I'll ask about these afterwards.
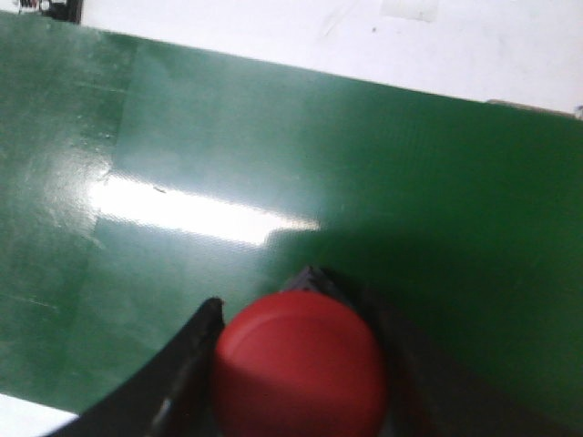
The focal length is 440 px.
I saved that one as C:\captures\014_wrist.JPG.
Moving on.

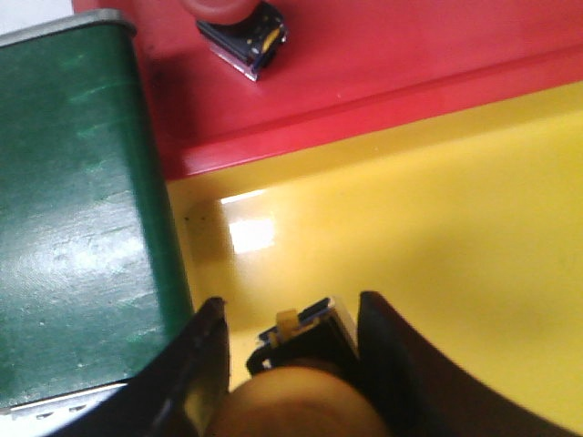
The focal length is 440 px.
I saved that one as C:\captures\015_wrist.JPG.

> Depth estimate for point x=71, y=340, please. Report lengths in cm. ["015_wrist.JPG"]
Roughly 18.7 cm
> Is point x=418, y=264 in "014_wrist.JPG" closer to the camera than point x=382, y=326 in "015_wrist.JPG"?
Nope
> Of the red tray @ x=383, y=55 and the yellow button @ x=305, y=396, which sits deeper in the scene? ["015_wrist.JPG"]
The red tray
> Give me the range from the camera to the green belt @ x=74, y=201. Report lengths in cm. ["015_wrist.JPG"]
Roughly 18.9 cm
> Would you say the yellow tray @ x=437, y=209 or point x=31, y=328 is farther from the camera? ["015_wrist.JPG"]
The yellow tray @ x=437, y=209
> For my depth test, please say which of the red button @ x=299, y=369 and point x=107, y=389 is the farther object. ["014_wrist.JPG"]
Point x=107, y=389
